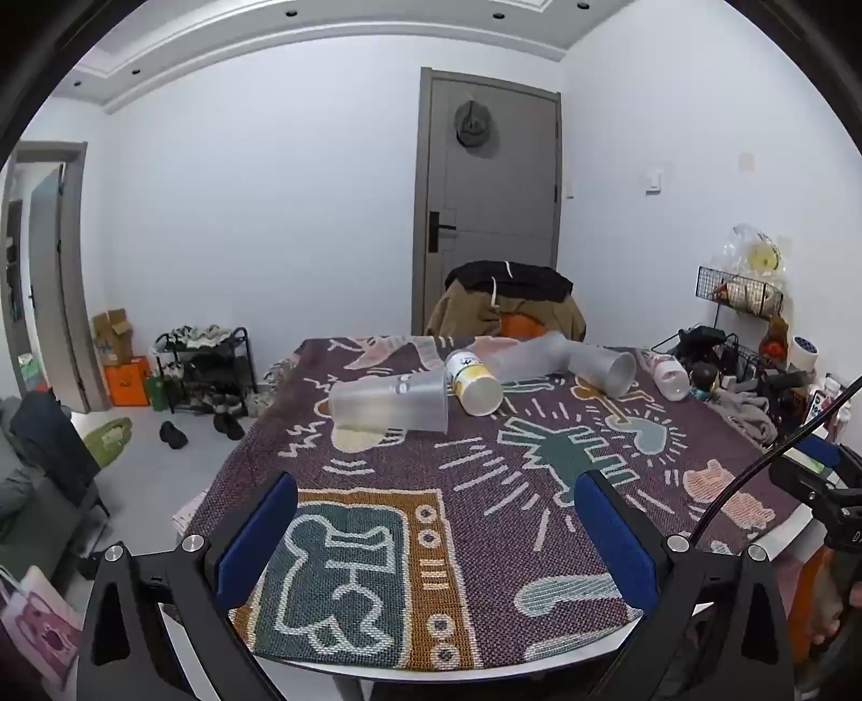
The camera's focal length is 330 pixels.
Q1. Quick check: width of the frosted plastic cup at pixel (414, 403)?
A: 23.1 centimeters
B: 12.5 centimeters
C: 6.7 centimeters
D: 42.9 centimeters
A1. C: 6.7 centimeters

